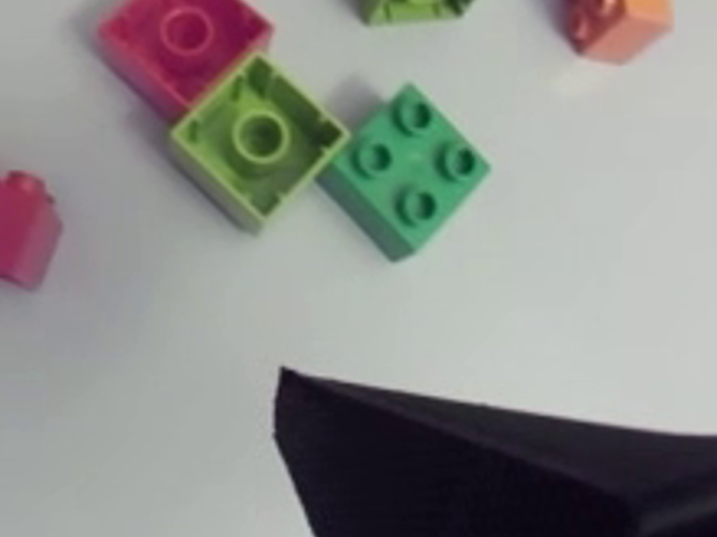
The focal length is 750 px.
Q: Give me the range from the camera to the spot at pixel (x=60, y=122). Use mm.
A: 184
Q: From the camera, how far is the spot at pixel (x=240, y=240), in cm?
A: 19.2
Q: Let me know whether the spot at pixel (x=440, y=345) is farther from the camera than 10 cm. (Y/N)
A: Y.
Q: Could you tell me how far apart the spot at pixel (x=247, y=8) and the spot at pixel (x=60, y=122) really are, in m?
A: 0.059
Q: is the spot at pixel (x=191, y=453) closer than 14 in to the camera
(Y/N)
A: Y.
